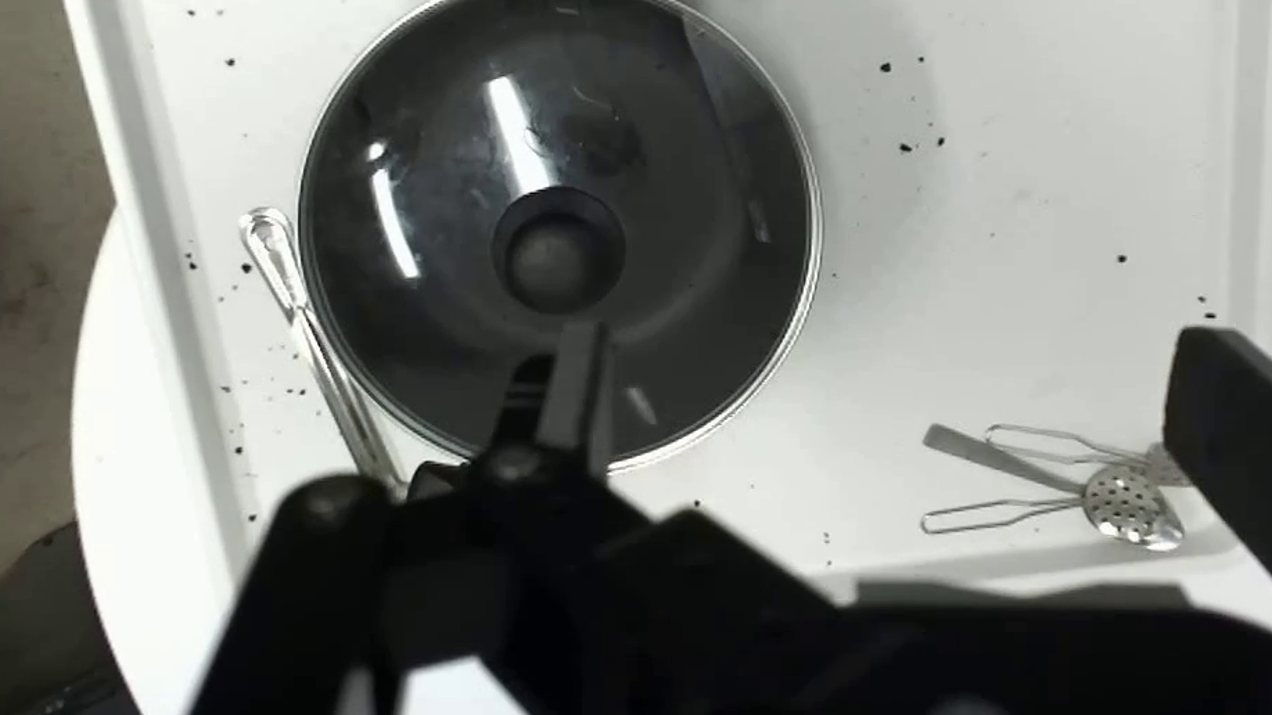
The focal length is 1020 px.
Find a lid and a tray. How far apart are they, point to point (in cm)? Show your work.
Lid: at (560, 162), depth: about 52.7 cm
Tray: at (1009, 10), depth: about 57.5 cm
Gap across the image: about 26.3 cm
Depth gap = 57.5 - 52.7 = 4.8 cm
Straight-line distance = sqrt(gap across the image^2 + depth gap^2) = sqrt(26.3^2 + 4.8^2) = 26.7 cm
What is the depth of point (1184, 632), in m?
0.094
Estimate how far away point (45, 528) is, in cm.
150.7
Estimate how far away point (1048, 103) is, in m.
0.590
